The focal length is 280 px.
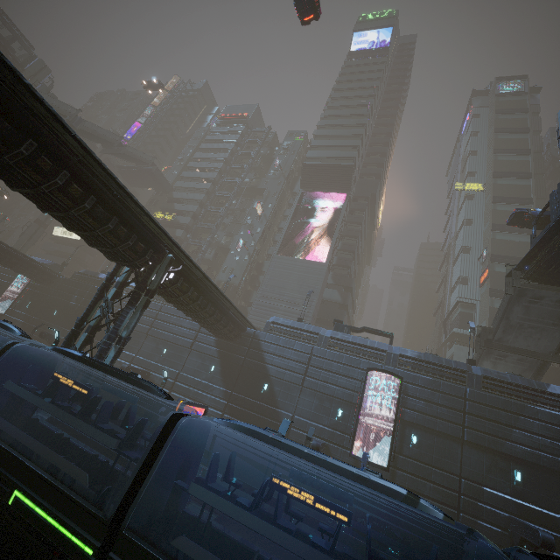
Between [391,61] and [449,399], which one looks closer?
[449,399]

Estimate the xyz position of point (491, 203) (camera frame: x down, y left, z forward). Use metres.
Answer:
(-12.77, -35.26, 46.72)

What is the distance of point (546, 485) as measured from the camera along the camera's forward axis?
58.0 feet

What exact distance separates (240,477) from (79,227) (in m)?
21.0

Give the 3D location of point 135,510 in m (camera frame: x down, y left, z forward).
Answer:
(5.64, 3.54, 6.84)

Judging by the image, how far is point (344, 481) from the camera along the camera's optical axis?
20.1 meters

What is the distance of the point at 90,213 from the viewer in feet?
41.0

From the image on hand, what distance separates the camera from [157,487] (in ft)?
24.6

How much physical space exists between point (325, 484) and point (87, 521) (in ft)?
20.4

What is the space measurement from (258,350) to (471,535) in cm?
1908

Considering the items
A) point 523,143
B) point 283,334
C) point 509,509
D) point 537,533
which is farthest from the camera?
point 523,143

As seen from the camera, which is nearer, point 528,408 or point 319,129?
point 528,408

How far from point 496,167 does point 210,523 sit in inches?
2557

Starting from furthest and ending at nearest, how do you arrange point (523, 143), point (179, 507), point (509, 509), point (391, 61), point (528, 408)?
point (391, 61) > point (523, 143) > point (528, 408) > point (509, 509) > point (179, 507)

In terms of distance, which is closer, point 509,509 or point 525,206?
point 509,509

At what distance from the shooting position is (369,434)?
70.4 feet

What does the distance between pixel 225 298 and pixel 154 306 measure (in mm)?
14248

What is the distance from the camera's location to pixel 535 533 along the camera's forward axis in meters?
14.6

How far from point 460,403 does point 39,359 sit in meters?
25.8

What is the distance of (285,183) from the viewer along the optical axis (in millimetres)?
55844

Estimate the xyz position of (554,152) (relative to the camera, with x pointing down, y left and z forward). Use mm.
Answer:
(-29469, -63496, 64812)

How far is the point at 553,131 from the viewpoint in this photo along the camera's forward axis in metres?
67.8

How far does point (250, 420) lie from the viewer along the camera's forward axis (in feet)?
77.6
